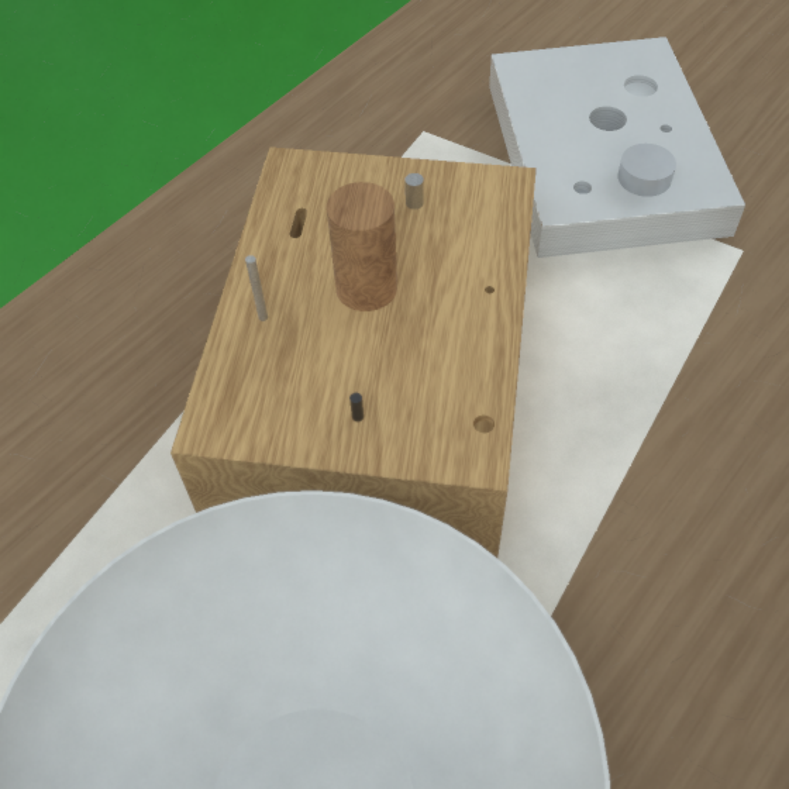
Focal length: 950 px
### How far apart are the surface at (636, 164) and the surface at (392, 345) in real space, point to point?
23 centimetres

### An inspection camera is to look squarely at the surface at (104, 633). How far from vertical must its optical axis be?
59 degrees

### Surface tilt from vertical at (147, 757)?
50 degrees

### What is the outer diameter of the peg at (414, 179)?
1 centimetre

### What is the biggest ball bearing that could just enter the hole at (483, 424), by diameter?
1 centimetre

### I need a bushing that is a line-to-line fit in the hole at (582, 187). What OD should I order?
1 centimetre

